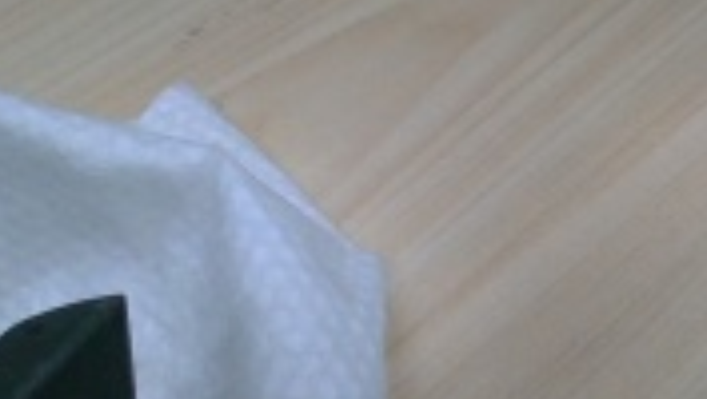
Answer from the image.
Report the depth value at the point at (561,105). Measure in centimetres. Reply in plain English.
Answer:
From the viewpoint of this photo, the point at (561,105) is 18.6 cm away.
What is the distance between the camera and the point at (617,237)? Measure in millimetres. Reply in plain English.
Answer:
In camera coordinates, the point at (617,237) has a depth of 166 mm.
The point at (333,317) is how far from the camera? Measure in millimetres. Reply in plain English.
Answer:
The camera sees the point at (333,317) at a depth of 132 mm.
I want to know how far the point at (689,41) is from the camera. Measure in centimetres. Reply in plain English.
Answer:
The camera sees the point at (689,41) at a depth of 19.2 cm.
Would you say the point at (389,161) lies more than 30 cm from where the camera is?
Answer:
Nope.
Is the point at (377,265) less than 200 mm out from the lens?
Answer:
Yep.
